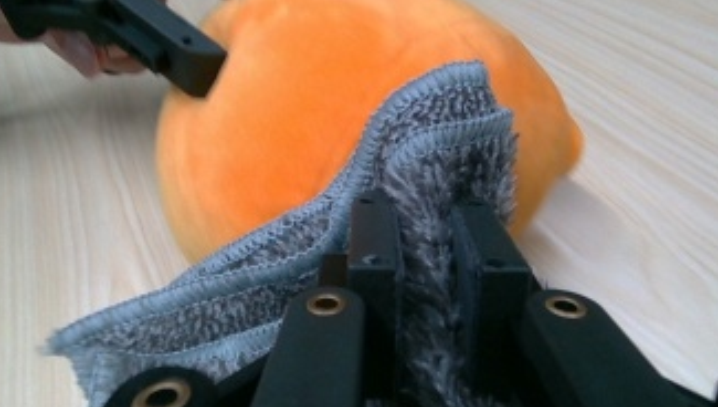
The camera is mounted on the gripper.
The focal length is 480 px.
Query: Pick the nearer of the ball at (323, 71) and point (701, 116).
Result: ball at (323, 71)
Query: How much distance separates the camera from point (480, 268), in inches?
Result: 2.8
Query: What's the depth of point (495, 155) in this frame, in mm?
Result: 96
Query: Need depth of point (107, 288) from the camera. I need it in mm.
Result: 201
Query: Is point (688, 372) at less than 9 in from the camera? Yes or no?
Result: yes
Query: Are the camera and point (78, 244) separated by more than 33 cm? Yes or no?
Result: no
